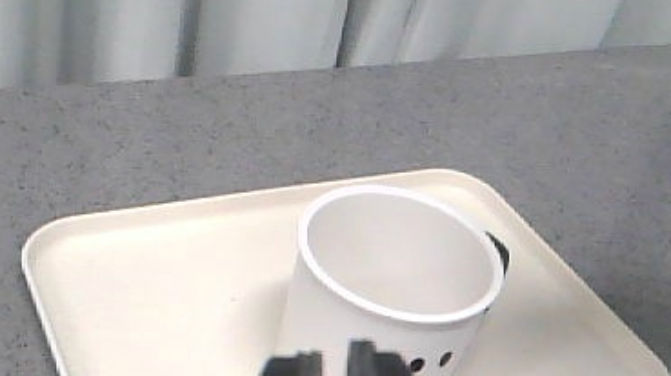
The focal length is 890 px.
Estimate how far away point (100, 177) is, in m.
0.529
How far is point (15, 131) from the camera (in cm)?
54.7
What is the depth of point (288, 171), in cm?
57.9
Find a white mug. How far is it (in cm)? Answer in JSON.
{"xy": [395, 271], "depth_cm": 43.8}
